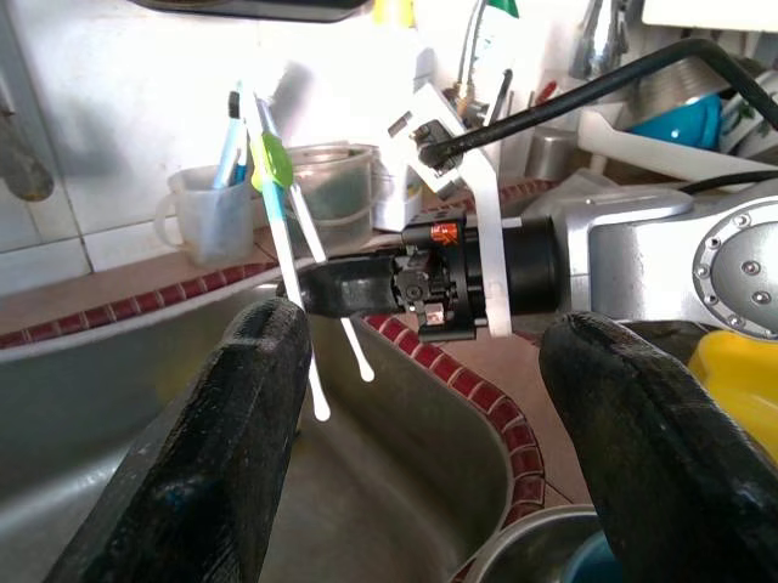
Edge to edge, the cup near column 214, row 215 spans 9 cm.
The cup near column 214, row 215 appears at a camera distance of 43 cm.
